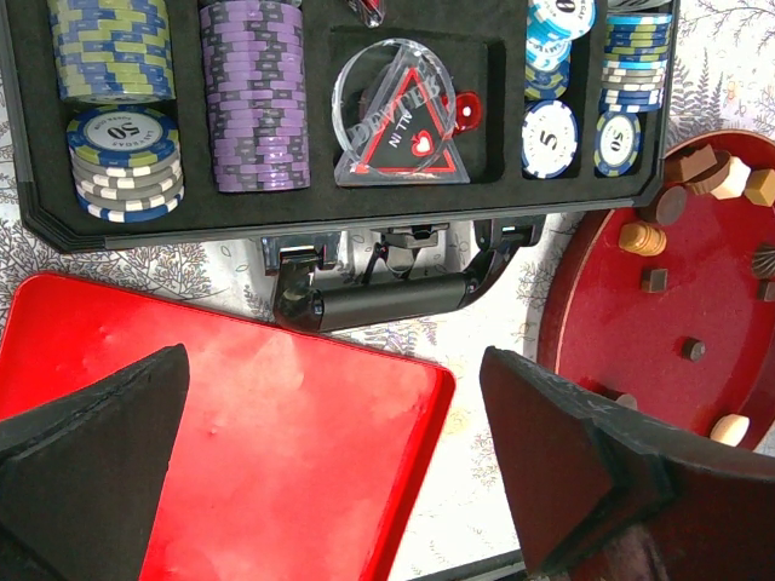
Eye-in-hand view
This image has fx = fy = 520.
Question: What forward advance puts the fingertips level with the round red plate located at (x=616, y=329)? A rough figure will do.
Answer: 15cm

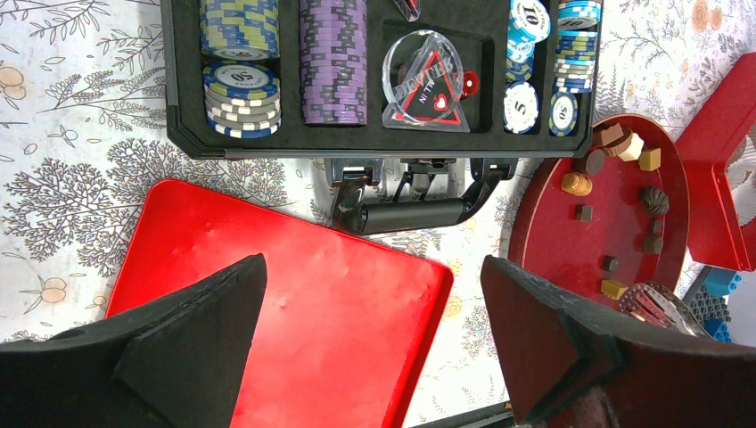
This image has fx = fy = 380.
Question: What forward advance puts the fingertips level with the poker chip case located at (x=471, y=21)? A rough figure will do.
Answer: 19cm

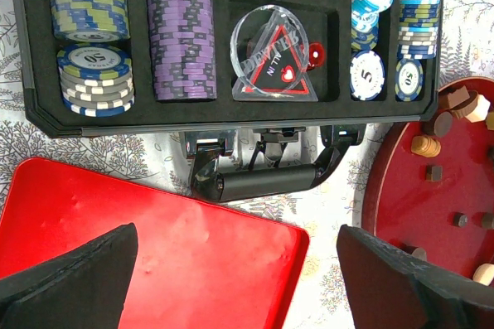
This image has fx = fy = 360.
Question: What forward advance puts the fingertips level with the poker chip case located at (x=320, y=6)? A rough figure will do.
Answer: 19cm

